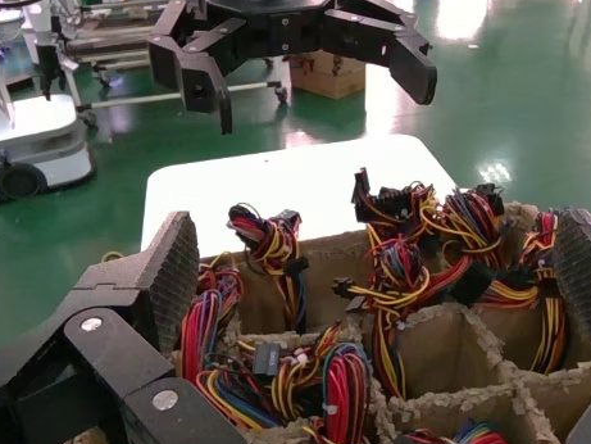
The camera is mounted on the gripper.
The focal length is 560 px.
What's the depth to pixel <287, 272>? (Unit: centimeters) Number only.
43.2
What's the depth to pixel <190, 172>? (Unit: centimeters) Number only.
115.0
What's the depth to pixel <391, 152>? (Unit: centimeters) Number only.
116.4
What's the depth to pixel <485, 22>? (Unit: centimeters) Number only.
420.6
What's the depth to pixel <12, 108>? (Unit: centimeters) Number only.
245.2
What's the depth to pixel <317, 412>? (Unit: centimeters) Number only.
40.0
